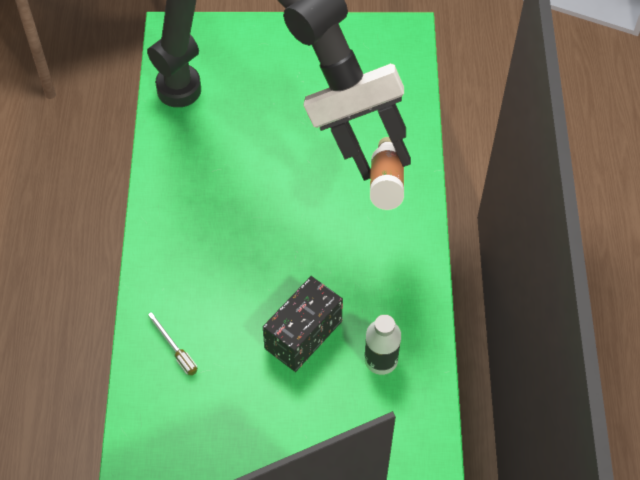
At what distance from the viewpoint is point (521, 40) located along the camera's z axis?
7.463 ft

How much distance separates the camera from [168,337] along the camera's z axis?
1.89 m

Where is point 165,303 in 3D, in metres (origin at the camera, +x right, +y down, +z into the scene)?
(-0.252, 0.104, 1.934)

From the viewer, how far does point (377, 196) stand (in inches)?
67.60

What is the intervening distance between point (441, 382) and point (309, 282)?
260mm

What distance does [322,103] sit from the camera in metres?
1.71

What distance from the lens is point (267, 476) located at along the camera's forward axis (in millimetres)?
1321

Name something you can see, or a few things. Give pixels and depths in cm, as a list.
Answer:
- bottle [382, 345]: 179.1 cm

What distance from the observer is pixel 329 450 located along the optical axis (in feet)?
4.40

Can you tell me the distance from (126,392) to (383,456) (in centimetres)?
56.1

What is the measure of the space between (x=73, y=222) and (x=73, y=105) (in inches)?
14.26

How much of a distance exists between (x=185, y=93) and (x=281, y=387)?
0.58 metres

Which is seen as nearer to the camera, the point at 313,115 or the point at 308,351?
the point at 313,115

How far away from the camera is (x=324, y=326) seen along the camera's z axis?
1.85 metres

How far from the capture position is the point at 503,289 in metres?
2.49

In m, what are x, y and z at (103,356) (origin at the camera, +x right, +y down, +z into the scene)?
(-0.496, 0.267, 2.711)

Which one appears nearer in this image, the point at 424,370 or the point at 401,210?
the point at 424,370

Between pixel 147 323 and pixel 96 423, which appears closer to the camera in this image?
pixel 147 323
